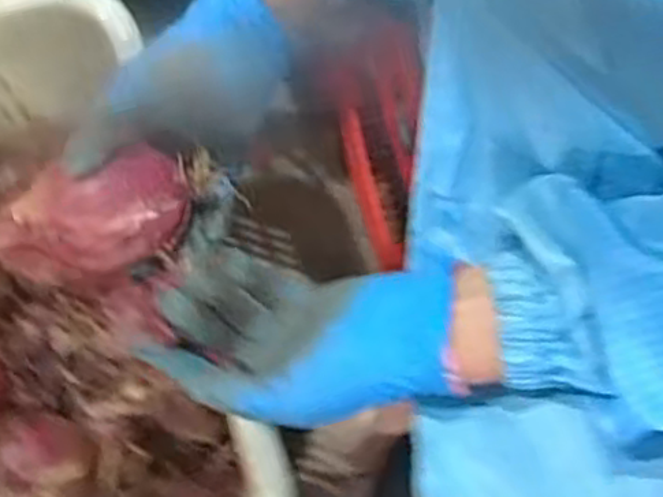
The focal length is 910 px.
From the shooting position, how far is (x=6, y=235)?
47.4 centimetres

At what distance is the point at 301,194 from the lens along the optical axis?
902mm

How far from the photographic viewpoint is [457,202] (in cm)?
48.4

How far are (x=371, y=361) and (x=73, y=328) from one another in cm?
34.5

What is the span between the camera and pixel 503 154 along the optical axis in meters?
0.47

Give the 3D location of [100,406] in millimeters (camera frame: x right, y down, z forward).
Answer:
(-179, 120, 703)

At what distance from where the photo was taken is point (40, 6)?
0.62 meters

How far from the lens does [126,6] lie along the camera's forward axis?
0.62 m

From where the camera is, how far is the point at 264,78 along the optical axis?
0.48 meters

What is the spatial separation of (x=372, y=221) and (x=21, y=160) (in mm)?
341

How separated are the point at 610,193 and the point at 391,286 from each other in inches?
4.57

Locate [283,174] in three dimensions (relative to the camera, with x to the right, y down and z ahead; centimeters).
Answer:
(-4.8, -7.5, 89.8)

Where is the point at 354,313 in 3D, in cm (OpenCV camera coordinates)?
(1.1, 3.1, 45.9)

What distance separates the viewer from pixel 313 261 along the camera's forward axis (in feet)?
2.94

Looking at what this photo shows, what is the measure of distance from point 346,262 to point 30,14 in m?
0.40

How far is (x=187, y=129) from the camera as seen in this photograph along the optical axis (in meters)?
0.50

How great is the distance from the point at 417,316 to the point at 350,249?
455mm

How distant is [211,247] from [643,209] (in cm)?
22.1
